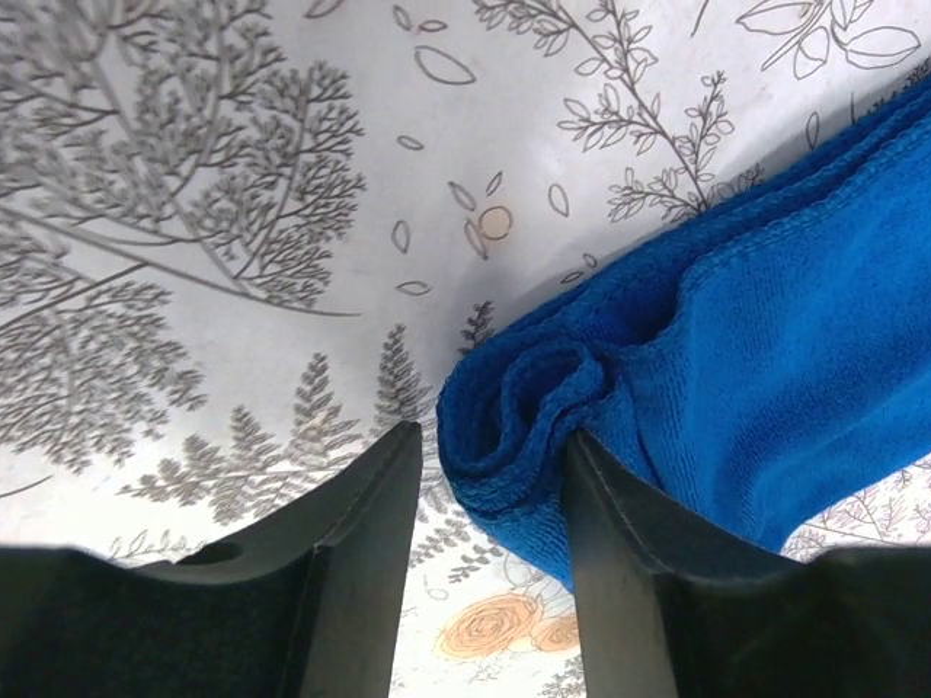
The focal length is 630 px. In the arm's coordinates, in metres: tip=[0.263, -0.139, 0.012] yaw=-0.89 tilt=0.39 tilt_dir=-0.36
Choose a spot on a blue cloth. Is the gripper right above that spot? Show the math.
Blue cloth: pixel (825, 326)
Spot straight below the gripper: (489, 436)
Gap right in the picture ~ 0.092 m
Gap up in the picture ~ 0.012 m
Picture right, in the arm's axes = (cos(yaw), sin(yaw)) = (cos(-0.89), sin(-0.89)) = (0.629, -0.777)
Picture up, in the arm's axes = (-sin(yaw), cos(yaw)) = (0.777, 0.629)
Move = gap right * picture right + gap up * picture up = 0.092 * (0.629, -0.777) + 0.012 * (0.777, 0.629) = (0.067, -0.064) m
Target = tip + move = (0.263, -0.139) + (0.067, -0.064) = (0.330, -0.203) m
Length of the move = sqrt(0.067**2 + (-0.064)**2) = 0.093 m
Lined up (within 0.02 m)? 0.093 >= 0.02, so no
